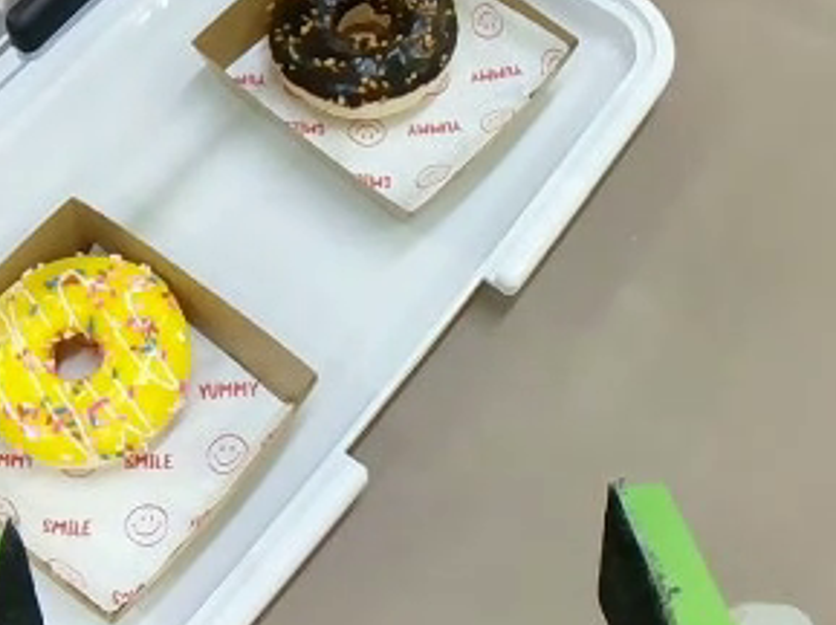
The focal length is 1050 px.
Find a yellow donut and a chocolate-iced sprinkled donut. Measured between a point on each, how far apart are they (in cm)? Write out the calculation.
Yellow donut: pixel (105, 302), depth ≈ 43.4 cm
Chocolate-iced sprinkled donut: pixel (363, 27), depth ≈ 50.2 cm
Gap across the image ≈ 17.0 cm
Depth gap = 50.2 − 43.4 = 6.8 cm
Total distance = √(gap across the image² + depth gap²) = √(17.0² + 6.8²) = 18.3 cm
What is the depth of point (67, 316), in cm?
43.4
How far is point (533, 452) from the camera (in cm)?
43.3
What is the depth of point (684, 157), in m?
0.495
